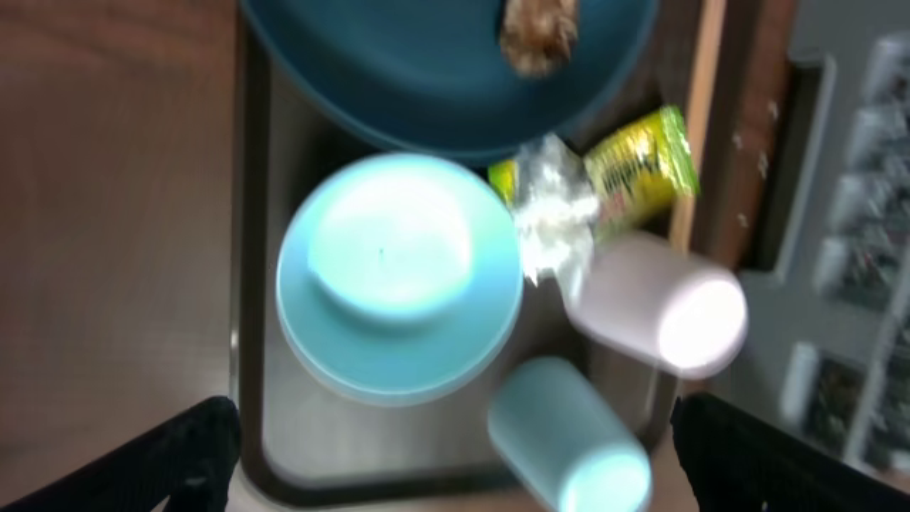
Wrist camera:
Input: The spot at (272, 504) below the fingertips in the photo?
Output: yes
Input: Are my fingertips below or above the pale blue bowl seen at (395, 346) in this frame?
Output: below
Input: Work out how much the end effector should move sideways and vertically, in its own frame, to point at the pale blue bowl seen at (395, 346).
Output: 3.4 cm left, 8.3 cm down
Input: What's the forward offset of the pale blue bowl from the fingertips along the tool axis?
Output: approx. 13.5 cm
